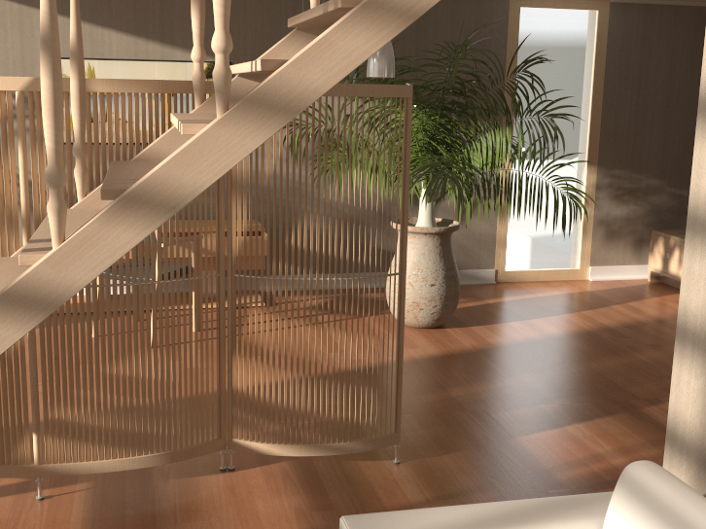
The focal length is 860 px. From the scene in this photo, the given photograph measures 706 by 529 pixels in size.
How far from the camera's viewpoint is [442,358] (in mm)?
5338

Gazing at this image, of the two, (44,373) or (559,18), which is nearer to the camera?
(44,373)

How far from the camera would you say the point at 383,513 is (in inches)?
85.5

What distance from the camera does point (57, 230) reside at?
2170mm

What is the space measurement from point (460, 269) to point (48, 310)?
5453 millimetres

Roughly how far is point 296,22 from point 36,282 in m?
1.30

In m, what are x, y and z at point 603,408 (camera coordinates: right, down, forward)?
(1.31, 0.76, 4.56)

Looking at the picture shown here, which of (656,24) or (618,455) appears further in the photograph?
(656,24)

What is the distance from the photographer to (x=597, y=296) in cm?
707

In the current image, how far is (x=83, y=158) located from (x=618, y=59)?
553 centimetres

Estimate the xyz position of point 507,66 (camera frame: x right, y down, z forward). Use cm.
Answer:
(127, -163, 711)

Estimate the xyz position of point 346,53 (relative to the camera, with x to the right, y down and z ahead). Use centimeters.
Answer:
(-2, -55, 224)

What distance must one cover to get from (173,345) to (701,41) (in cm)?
592

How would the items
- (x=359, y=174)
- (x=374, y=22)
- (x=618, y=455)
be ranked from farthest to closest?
(x=359, y=174)
(x=618, y=455)
(x=374, y=22)

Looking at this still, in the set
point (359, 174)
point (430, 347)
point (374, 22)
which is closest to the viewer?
point (374, 22)

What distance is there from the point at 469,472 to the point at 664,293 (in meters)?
4.11

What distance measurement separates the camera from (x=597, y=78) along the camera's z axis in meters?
7.32

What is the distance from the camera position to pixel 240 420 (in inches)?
144

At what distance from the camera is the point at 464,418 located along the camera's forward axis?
437cm

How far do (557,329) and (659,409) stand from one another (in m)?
1.54

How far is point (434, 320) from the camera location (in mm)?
5880

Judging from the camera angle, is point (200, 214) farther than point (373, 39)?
Yes

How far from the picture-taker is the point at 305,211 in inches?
135
